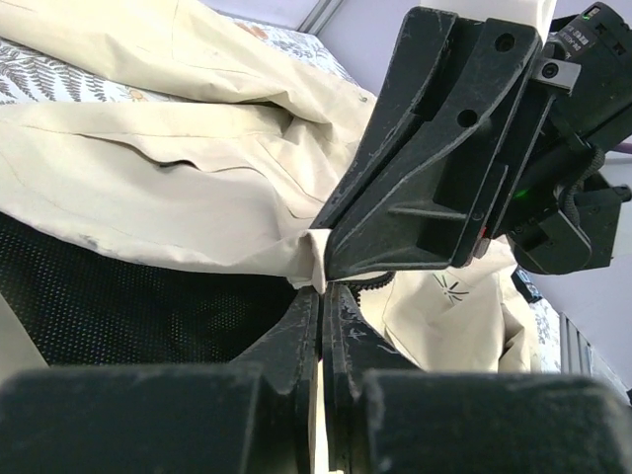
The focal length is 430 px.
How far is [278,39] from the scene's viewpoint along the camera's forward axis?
2.279 ft

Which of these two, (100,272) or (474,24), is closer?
(474,24)

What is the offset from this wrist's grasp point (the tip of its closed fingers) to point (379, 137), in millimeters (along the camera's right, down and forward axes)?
(20, -58, 10)

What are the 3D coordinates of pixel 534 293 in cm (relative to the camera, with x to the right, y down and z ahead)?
(36.9, 9.6, 69.6)

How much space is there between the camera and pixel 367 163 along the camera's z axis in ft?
0.507

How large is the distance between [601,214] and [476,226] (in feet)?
0.449

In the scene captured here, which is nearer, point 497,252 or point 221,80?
point 221,80

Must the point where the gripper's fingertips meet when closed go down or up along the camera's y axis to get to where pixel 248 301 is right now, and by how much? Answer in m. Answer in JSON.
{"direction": "down", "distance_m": 0.026}

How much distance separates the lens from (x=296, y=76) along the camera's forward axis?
54.8 centimetres

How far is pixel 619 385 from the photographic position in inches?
29.25

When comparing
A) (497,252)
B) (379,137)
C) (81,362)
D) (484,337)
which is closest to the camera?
(379,137)

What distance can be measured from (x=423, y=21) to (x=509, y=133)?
0.059 m

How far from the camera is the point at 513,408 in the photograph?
0.031 m

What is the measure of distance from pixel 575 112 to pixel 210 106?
302 mm

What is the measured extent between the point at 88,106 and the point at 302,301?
0.261 m

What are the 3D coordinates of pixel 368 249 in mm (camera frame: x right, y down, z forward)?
(19, 4, 153)

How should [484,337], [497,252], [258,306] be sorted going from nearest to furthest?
[258,306], [484,337], [497,252]

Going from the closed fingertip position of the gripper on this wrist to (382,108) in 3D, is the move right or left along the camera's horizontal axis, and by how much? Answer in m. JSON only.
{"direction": "right", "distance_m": 0.022}

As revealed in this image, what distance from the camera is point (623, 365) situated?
758mm

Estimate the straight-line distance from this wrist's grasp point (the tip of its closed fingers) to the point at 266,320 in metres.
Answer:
0.165

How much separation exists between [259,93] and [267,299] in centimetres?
22.7

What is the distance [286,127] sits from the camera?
0.476 meters

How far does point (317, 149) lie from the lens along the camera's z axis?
1.611 feet

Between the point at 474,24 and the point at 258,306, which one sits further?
the point at 258,306

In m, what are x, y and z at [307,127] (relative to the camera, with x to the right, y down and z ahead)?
(-0.009, -0.125, 0.488)

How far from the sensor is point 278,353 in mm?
84

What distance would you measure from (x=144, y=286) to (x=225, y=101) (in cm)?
23.3
